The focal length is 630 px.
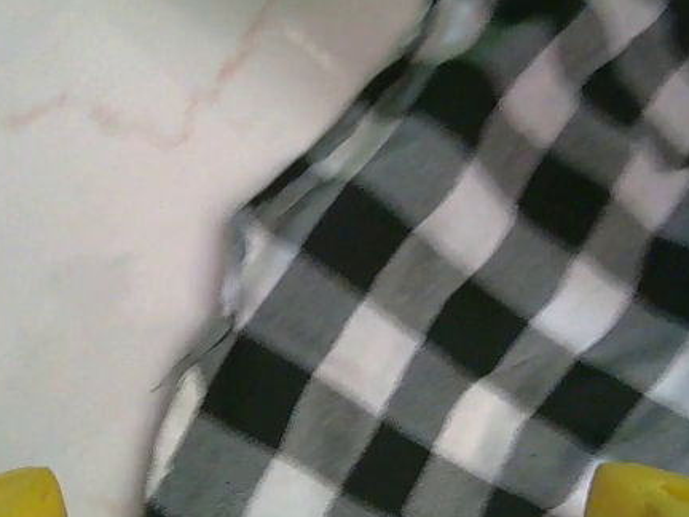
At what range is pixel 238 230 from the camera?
270 mm

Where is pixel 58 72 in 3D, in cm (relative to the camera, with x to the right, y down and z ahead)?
(-11.5, -7.5, 24.6)

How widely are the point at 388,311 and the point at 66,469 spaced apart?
5.95 inches

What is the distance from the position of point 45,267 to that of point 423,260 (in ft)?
0.532

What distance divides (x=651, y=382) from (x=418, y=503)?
0.435ft

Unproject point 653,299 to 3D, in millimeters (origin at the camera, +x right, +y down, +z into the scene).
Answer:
(158, 21, 328)

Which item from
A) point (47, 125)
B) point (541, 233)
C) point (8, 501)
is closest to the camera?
point (8, 501)

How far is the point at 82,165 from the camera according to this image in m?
0.248

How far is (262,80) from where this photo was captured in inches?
10.90

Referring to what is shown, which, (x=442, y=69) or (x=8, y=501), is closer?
(x=8, y=501)

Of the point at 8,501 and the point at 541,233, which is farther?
the point at 541,233

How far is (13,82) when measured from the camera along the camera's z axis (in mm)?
240

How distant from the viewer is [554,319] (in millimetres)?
319

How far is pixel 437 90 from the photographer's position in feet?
0.957

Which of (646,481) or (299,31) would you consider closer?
(646,481)

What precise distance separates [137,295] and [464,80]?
0.176 m

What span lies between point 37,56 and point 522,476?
0.295m

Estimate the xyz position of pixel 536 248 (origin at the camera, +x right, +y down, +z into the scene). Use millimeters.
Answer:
(96, -5, 318)

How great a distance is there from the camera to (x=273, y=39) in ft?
0.917

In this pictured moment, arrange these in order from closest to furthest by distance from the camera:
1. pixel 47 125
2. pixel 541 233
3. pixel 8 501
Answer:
1. pixel 8 501
2. pixel 47 125
3. pixel 541 233

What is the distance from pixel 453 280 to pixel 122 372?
154mm

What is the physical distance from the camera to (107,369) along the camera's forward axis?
0.818 feet

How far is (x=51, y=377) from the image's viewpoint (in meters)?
0.242
